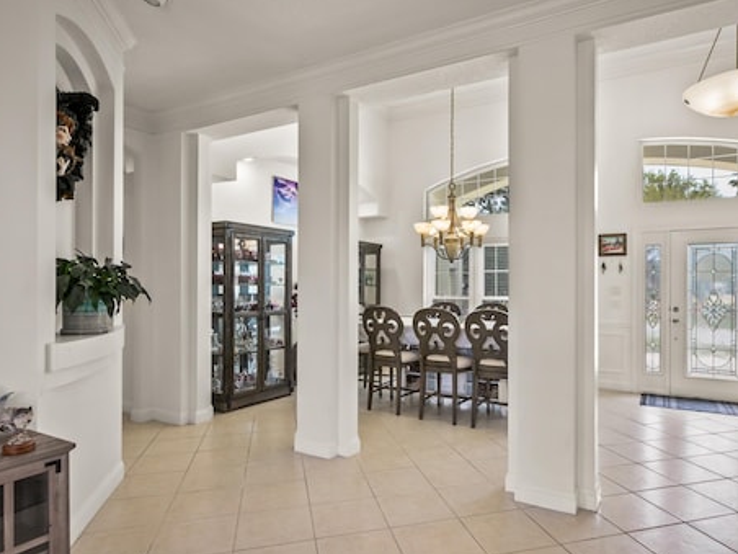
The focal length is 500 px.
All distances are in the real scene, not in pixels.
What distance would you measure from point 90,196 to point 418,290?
4.76 meters

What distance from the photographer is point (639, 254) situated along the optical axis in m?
5.53

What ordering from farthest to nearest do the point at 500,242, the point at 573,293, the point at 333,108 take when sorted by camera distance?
the point at 500,242, the point at 333,108, the point at 573,293

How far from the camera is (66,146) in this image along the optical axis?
2.50 metres

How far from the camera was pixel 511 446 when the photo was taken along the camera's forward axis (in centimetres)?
289

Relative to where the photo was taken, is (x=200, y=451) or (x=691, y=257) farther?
(x=691, y=257)

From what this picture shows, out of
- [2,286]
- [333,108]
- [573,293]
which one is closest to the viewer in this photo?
[2,286]

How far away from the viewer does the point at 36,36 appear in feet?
7.52

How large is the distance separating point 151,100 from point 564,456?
4215mm

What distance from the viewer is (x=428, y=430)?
4.25 metres

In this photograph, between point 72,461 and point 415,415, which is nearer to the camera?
point 72,461

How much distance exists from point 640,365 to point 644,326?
45cm

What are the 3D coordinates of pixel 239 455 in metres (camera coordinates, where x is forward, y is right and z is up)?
(3.77, -0.93, -1.30)

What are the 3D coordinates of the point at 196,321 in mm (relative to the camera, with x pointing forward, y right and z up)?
(4712, -1523, -400)

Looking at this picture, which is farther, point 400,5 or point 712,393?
point 712,393

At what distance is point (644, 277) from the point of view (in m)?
5.50

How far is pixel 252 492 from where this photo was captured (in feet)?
10.1

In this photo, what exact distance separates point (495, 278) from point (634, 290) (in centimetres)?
180

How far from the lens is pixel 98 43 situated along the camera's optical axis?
3.00 metres

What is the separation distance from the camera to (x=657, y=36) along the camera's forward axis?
2.61m

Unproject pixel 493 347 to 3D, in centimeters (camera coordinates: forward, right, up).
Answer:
(437, 112, -63)

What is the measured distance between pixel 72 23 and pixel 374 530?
116 inches

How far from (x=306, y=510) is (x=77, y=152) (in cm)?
217
